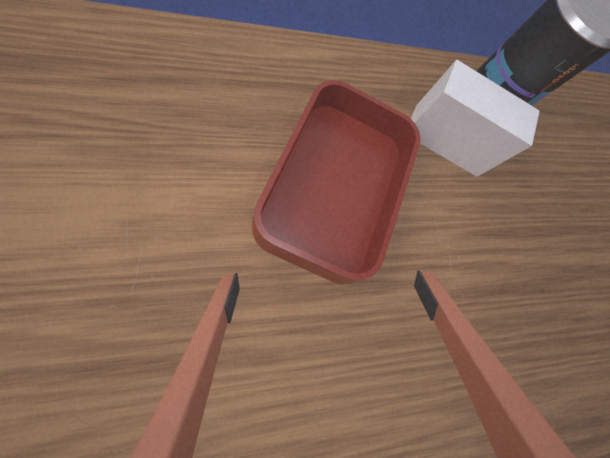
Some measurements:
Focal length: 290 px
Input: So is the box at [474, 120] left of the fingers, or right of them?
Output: right
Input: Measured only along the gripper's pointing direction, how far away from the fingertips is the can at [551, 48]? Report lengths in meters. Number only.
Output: 0.173
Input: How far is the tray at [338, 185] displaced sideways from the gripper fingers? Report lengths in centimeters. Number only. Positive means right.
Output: 2.2
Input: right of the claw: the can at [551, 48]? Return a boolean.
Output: True
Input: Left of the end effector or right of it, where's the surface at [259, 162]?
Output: left
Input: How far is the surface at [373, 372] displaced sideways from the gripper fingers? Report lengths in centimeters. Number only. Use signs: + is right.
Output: 4.5
